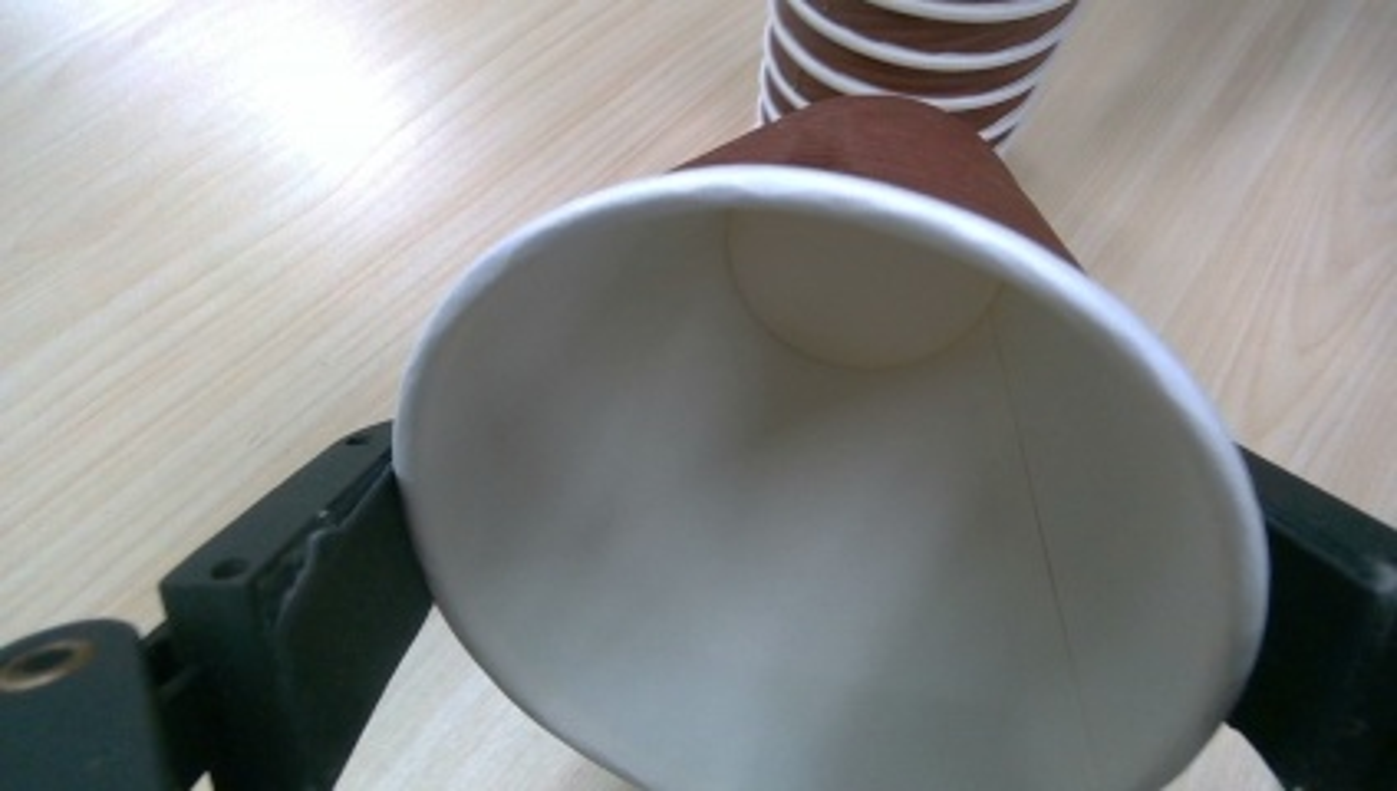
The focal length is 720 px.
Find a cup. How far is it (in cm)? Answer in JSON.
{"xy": [835, 522], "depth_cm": 9.8}
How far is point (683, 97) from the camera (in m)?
0.28
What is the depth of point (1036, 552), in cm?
8.0
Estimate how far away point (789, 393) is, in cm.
12.8
